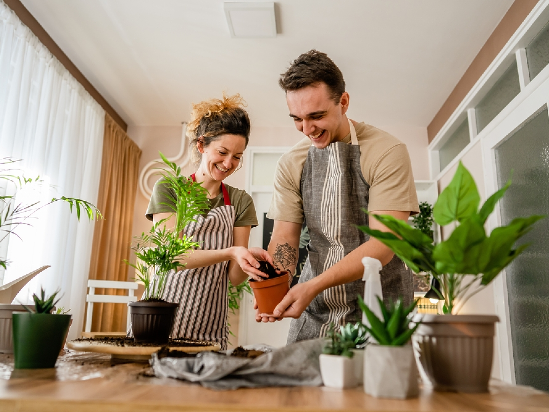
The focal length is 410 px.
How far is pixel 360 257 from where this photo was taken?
3.95 feet

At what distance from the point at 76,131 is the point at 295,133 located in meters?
2.22

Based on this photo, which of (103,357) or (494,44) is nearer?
(103,357)

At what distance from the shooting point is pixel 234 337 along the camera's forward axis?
160 inches

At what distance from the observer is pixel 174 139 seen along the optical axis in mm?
4727

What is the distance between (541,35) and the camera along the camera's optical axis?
7.96 ft

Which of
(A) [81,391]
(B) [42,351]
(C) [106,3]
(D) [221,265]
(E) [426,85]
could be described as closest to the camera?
(A) [81,391]

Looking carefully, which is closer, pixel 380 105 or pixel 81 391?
pixel 81 391

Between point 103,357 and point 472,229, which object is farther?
point 103,357

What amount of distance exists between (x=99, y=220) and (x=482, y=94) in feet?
11.3

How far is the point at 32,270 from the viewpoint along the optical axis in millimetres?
2964

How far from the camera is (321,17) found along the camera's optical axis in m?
2.90

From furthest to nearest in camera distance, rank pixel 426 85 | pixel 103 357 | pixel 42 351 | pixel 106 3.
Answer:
pixel 426 85 → pixel 106 3 → pixel 103 357 → pixel 42 351

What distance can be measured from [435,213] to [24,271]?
291 cm

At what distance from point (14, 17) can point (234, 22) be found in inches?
55.9

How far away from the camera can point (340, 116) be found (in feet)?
4.99

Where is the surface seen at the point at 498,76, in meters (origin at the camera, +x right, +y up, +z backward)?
(1.60, 0.93, -2.96)

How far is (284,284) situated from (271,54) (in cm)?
268

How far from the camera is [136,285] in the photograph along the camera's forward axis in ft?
12.0

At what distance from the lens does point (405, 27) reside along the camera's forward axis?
297cm

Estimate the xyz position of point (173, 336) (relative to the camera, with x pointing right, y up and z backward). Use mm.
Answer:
(-370, -477, -1521)

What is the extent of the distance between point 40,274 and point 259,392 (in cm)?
299

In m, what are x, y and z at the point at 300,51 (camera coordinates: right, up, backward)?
(0.21, 1.24, -3.31)
